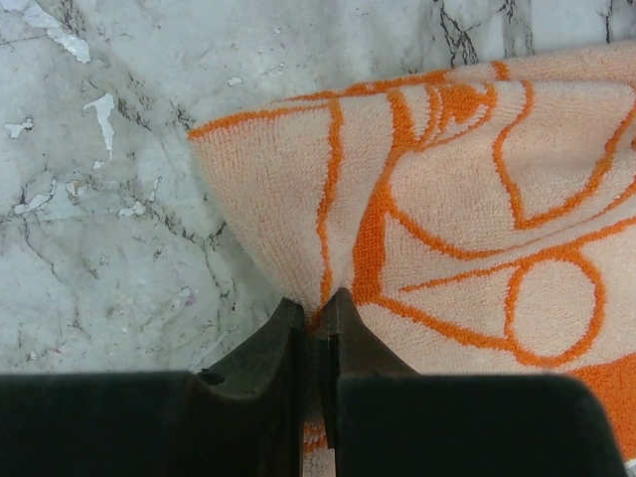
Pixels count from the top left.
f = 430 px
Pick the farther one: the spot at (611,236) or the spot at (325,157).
The spot at (611,236).
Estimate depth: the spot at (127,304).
About 6.0 inches.
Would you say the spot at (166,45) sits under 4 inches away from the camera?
No.
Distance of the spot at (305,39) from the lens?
About 6.1 inches.
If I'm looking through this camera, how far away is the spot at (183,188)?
About 6.0 inches.
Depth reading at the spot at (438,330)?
About 6.0 inches.
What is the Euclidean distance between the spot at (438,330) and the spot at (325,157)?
About 2.9 inches.
